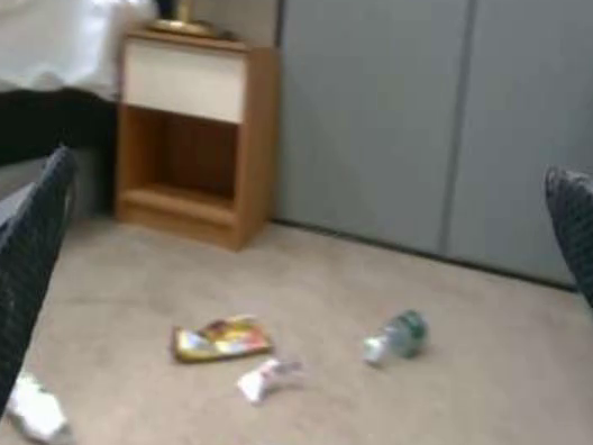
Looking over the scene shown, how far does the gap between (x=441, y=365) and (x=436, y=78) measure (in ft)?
2.432

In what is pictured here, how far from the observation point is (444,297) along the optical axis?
143.3 cm

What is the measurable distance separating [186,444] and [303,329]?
0.420 meters

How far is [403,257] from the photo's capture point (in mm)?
1661

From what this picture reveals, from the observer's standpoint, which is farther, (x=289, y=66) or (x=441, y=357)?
(x=289, y=66)

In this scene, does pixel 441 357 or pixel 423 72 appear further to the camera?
pixel 423 72

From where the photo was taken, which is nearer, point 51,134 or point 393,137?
point 51,134

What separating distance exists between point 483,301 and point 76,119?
1.128 meters

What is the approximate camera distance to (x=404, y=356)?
3.679 feet

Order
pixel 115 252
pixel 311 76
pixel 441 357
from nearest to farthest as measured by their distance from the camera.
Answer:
pixel 441 357 < pixel 115 252 < pixel 311 76

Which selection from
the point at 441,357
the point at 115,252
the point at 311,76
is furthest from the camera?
the point at 311,76

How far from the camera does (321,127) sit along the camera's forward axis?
5.639ft

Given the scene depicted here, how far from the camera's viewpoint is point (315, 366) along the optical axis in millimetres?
1041

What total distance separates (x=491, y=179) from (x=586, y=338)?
44.6 centimetres

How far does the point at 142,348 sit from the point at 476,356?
2.231 feet

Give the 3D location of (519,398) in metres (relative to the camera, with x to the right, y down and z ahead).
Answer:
(0.406, 0.240, 1.029)

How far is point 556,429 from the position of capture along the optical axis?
954 millimetres

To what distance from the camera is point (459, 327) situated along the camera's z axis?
1.278 m

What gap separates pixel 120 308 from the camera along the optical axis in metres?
1.150

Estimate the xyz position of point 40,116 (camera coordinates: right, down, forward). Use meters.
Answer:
(-0.625, -0.195, 1.290)

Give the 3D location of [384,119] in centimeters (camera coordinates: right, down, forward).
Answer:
(26.4, -23.7, 166.7)

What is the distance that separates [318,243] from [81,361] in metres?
0.867

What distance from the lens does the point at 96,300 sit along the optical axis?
1.165 m
